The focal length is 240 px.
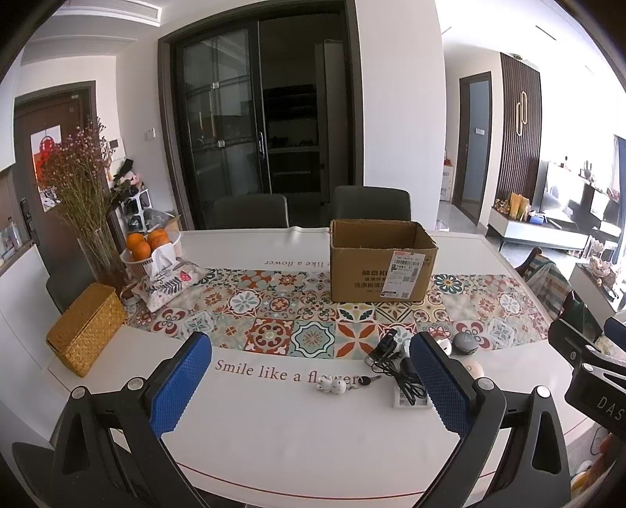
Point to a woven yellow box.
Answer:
[84, 328]

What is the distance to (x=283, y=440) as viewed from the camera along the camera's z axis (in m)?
0.31

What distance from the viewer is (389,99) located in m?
1.26

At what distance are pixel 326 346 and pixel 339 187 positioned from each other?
80.2 centimetres

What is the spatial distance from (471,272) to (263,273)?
656 mm

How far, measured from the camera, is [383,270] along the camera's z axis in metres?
0.51

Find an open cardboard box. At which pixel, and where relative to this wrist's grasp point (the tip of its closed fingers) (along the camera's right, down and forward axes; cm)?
(382, 260), offset (15.3, -4.6, 36.7)

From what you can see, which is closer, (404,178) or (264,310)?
(264,310)

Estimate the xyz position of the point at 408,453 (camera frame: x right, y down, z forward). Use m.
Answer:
(0.152, 0.292, 0.266)

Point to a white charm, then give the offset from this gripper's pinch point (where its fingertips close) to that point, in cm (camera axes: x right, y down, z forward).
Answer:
(339, 385), offset (4.8, 16.7, 23.6)

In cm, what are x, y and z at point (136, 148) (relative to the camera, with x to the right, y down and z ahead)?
(-159.7, -107.6, 158.3)

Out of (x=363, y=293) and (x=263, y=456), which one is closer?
(x=263, y=456)

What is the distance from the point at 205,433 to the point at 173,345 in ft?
0.78

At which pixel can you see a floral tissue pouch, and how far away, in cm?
(168, 281), 59.3 cm

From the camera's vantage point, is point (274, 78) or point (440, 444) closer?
point (440, 444)

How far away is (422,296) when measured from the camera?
1.791 feet

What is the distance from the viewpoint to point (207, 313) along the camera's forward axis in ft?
1.85

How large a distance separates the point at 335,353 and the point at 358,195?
798mm

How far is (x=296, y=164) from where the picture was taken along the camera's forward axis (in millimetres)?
2406

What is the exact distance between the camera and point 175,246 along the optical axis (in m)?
0.77

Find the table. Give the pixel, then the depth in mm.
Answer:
(274, 438), 310 mm

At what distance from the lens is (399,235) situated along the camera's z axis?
0.61 metres
